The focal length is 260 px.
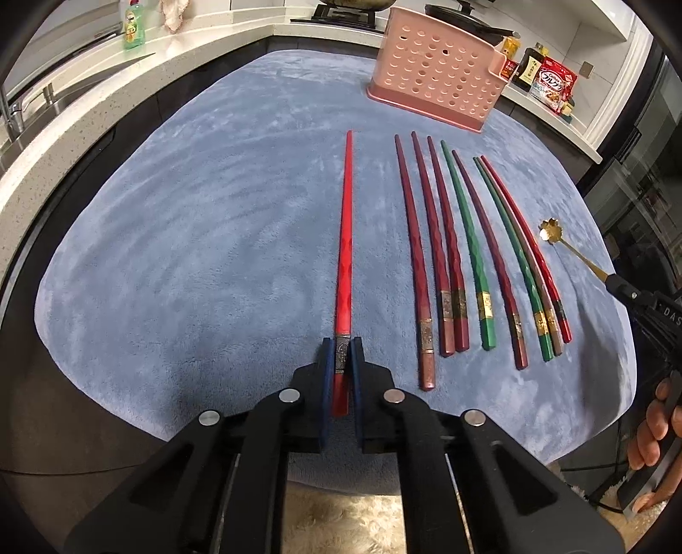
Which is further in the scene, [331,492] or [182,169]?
[182,169]

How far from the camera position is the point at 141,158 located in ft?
0.570

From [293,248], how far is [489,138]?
1.236 ft

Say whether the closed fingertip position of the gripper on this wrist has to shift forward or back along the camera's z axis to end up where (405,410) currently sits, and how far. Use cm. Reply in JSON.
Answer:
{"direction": "back", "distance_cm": 6.5}

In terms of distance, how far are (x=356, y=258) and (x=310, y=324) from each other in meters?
0.050

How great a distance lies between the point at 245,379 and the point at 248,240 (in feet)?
0.265

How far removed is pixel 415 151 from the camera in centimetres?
23.7

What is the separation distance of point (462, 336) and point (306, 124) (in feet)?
0.759

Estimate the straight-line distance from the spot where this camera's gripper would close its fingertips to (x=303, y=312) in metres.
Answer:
0.026

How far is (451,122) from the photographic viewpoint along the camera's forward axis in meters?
0.310

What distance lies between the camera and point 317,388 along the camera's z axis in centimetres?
7.8

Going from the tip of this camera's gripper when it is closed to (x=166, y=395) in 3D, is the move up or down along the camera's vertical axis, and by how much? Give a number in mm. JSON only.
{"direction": "down", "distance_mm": 24}

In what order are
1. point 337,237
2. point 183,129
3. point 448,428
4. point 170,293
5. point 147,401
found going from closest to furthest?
point 448,428, point 147,401, point 170,293, point 337,237, point 183,129

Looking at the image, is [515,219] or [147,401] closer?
[147,401]

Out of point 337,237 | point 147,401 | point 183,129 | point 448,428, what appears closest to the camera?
point 448,428

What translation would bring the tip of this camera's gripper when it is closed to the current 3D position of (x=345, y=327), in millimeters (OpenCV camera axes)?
(2, -8, 3)

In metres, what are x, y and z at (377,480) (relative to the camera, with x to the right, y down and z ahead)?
(0.017, 0.100, 0.100)

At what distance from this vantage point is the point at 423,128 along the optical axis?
0.277 meters

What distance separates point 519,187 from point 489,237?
15.1 cm

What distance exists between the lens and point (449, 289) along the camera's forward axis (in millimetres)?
154

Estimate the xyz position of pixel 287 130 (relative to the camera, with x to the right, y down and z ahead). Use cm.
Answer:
(-5.1, -13.8, 21.7)

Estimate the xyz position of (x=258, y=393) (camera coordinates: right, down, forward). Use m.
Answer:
(-0.040, 0.055, 0.111)

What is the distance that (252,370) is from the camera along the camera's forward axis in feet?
0.380

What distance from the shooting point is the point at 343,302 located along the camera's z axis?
140 millimetres

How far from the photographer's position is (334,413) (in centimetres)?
11.2

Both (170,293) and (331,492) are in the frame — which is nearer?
(331,492)

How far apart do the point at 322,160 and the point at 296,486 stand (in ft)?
0.731
